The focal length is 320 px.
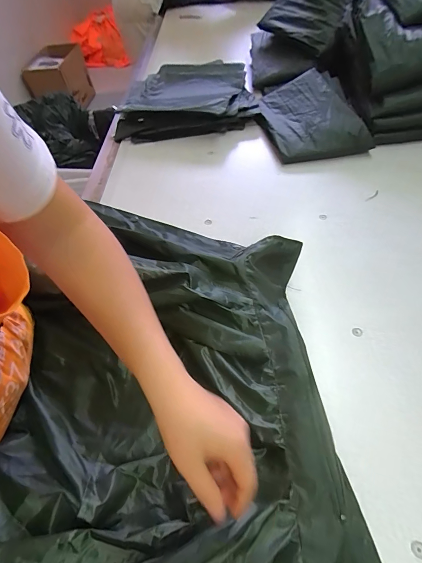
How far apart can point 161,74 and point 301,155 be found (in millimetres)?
568

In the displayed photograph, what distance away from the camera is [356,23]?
0.809m

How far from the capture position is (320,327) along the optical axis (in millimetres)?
483

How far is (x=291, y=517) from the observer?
321 millimetres

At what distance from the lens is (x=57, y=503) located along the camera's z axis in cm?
33.5

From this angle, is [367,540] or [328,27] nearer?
[367,540]

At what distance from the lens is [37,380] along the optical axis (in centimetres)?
44.3

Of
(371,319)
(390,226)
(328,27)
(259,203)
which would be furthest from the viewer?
(328,27)

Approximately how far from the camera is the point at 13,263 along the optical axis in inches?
10.38

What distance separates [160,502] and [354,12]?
1112 mm

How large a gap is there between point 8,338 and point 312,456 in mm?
372

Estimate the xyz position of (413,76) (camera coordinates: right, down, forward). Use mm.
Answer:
(448, -454, 712)

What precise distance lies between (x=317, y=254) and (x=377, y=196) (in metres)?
0.194

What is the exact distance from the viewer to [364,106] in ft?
2.510

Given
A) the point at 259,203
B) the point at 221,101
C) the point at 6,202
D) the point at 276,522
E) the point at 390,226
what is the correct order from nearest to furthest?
the point at 6,202
the point at 276,522
the point at 390,226
the point at 259,203
the point at 221,101

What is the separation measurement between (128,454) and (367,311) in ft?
1.260

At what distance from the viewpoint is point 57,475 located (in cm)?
36.0

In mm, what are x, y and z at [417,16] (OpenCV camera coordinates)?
(479, -616, 747)

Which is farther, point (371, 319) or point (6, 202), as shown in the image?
point (371, 319)

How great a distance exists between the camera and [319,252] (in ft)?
1.854

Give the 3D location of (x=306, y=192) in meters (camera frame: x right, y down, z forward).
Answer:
(0.195, -0.182, 0.656)

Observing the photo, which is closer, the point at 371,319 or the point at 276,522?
the point at 276,522

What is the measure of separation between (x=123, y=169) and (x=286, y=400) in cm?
66.6
